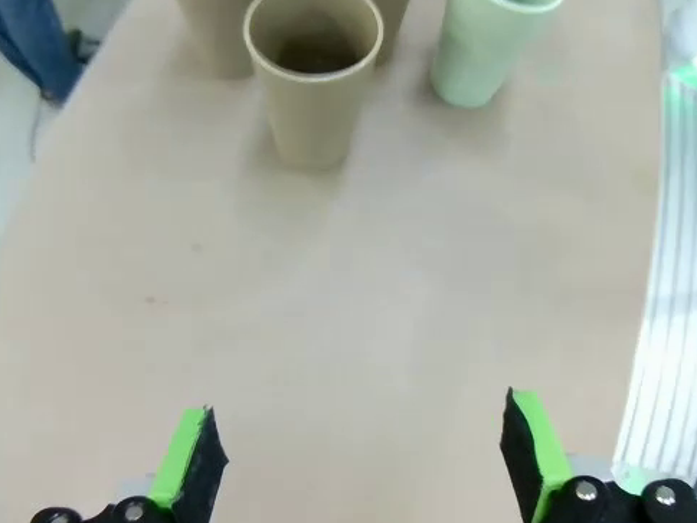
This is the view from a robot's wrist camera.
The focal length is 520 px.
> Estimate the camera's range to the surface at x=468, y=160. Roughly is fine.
47 cm
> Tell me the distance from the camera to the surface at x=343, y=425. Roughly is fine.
40 cm
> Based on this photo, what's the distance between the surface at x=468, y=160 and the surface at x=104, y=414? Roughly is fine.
39 cm
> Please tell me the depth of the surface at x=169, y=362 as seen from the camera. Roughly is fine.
40 cm
